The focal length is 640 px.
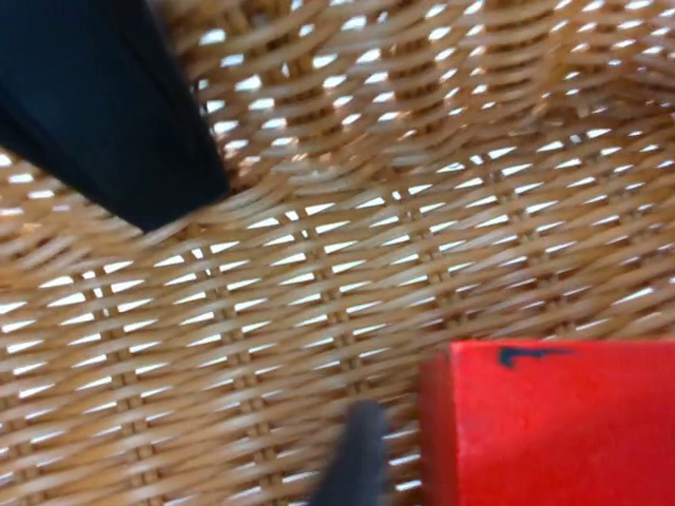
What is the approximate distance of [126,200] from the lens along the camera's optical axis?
0.114m

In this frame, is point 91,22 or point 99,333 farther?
point 99,333

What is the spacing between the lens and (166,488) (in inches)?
4.59

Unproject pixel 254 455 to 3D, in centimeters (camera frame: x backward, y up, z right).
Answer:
(-11.6, -3.3, -1.5)

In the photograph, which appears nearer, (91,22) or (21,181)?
(91,22)

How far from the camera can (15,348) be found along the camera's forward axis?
0.388 ft

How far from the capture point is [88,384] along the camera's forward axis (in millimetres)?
116

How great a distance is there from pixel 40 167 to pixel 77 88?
0.017 metres

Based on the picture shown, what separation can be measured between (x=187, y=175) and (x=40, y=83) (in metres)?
0.028

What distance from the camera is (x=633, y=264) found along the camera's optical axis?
12.5 centimetres

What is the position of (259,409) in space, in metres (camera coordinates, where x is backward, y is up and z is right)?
(-0.117, -0.025, -0.014)

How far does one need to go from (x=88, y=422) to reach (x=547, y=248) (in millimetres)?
91

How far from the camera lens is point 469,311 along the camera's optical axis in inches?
4.85

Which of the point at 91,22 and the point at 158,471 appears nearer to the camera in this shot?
the point at 91,22

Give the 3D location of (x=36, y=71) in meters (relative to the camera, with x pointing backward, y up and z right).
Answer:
(-0.091, 0.028, -0.042)

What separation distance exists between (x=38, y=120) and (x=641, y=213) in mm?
108

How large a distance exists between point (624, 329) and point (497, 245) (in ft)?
0.094

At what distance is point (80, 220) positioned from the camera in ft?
0.401

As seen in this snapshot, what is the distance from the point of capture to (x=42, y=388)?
0.381 feet

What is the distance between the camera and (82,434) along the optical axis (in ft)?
0.380
